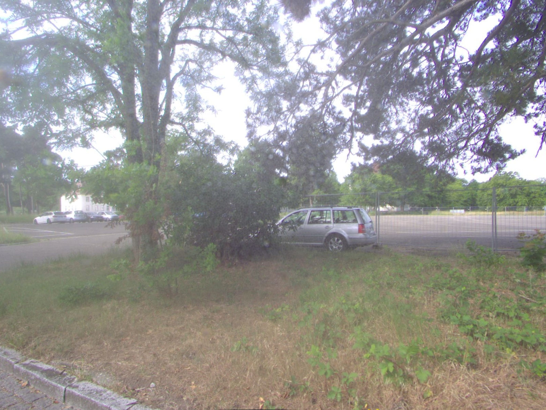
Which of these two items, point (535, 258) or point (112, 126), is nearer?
point (112, 126)

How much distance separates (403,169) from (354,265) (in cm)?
681

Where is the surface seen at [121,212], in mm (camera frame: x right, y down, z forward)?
(-2179, 105, 4725)

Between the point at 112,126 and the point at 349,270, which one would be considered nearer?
the point at 112,126

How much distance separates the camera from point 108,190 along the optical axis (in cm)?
401

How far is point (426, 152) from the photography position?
12262mm

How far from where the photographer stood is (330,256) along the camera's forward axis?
9.20 metres

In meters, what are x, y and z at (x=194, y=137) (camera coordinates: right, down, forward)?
(-2.60, -2.14, 10.95)

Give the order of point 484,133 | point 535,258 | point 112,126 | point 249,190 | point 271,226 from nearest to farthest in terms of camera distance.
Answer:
point 112,126, point 535,258, point 249,190, point 271,226, point 484,133

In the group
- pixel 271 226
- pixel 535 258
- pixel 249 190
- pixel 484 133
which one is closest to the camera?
pixel 535 258

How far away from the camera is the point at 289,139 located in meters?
8.02

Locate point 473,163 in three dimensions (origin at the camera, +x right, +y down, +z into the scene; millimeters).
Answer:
(6505, -1283, 11274)

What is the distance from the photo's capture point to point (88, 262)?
7.37 meters

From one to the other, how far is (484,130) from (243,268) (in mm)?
7677

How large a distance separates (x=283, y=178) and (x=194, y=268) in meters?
3.45

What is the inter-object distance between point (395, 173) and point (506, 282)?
6.88 meters

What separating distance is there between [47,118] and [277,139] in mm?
4334

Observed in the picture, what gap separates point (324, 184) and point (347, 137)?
1254 mm

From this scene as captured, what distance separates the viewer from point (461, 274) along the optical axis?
17.9 feet

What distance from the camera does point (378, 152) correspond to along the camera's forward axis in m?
12.1

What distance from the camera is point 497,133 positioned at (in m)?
10.7

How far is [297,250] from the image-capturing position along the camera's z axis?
9013 mm

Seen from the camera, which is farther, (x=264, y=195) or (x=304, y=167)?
(x=304, y=167)
